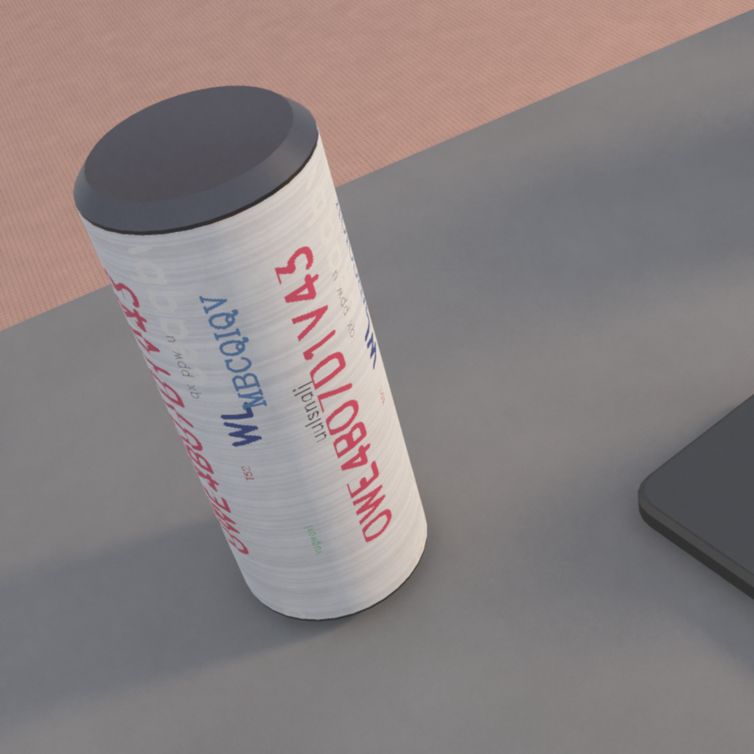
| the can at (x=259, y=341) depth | 24.2 cm. |
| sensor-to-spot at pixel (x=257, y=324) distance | 23.9 cm. |
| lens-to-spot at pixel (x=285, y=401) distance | 25.3 cm. |
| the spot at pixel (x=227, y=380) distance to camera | 24.8 cm. |
